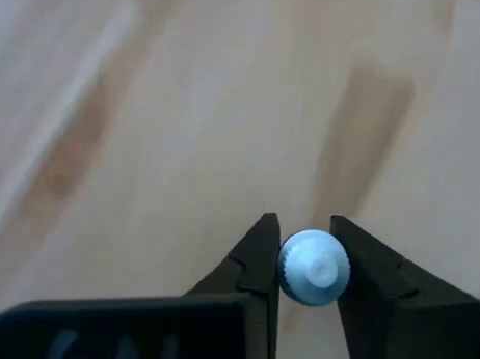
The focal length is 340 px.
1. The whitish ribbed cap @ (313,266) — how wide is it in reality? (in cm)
approx. 1.6 cm
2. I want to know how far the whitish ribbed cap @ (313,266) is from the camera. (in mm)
approx. 71 mm
